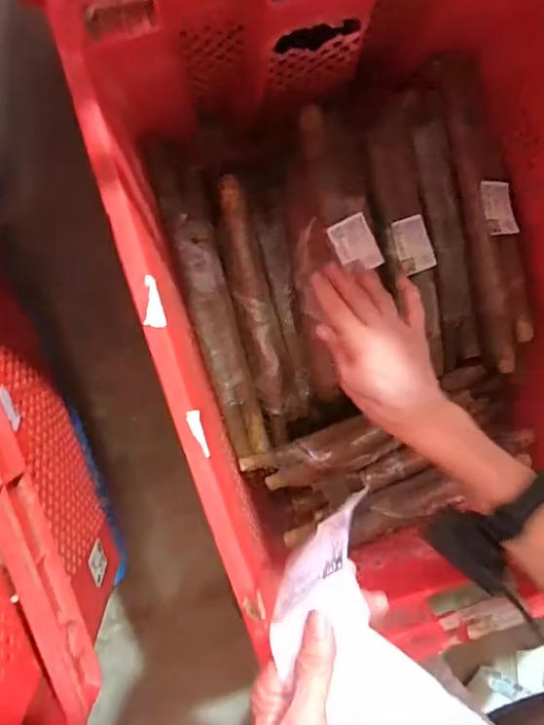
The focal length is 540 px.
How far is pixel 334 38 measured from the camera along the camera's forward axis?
52.9cm

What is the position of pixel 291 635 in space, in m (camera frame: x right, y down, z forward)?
(0.012, 0.161, 0.312)

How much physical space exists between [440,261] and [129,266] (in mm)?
366

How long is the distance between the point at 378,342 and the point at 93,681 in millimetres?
443

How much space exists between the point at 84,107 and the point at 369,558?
0.49m

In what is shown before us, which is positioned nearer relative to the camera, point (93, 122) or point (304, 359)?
point (93, 122)

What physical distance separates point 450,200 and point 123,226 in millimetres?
366

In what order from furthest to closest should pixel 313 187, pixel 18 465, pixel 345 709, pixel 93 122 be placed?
pixel 313 187, pixel 18 465, pixel 93 122, pixel 345 709

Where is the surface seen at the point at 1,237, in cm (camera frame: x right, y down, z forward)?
(-33.6, -15.4, 71.1)

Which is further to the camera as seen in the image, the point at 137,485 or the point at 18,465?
the point at 137,485

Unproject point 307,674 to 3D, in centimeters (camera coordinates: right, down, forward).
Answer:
(1.9, 17.0, 28.8)

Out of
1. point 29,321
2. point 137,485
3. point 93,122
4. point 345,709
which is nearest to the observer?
point 345,709

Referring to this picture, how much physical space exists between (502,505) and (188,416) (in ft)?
0.83

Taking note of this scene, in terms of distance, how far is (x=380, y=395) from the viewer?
0.44 m

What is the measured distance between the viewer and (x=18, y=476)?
0.52 m

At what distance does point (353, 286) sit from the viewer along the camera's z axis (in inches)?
18.93

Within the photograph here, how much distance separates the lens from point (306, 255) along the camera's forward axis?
62.4 centimetres

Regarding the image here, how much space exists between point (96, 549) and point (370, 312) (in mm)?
471

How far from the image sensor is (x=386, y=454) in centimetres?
63.6

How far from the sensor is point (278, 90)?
57.4cm

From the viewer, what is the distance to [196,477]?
0.45 m

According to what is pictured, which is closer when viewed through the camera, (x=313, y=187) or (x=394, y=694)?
(x=394, y=694)

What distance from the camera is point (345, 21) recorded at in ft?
1.69
